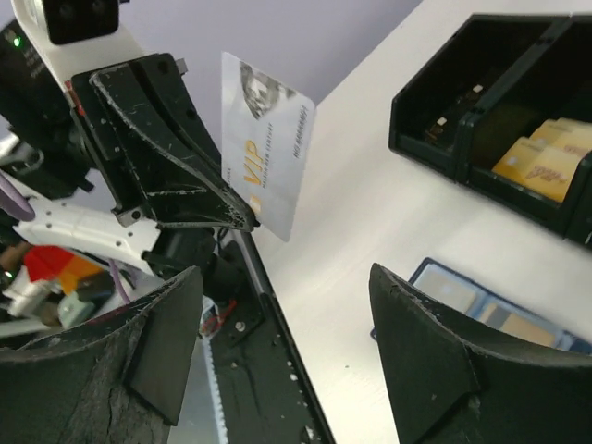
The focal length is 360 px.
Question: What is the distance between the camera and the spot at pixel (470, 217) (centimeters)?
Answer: ~38.2 cm

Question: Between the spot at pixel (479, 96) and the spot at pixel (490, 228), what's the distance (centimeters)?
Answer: ~19.1 cm

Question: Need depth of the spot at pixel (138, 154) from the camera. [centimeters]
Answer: ~22.3 cm

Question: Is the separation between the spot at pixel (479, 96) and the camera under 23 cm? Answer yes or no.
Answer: no

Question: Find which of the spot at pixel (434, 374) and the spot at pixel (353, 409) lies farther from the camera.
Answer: the spot at pixel (353, 409)

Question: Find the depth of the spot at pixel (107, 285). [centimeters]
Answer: ~87.9 cm

